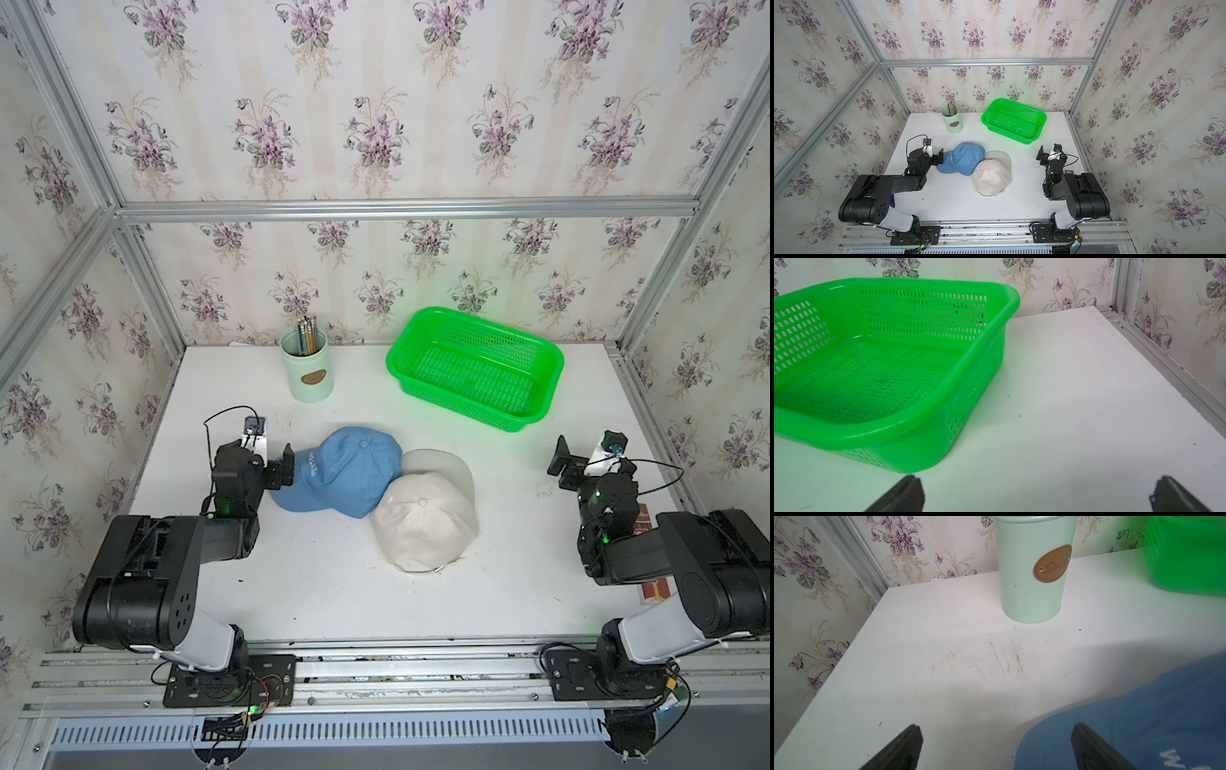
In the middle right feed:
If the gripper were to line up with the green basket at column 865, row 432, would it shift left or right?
Left.
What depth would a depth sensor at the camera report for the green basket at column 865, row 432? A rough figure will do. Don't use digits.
Fifteen centimetres.
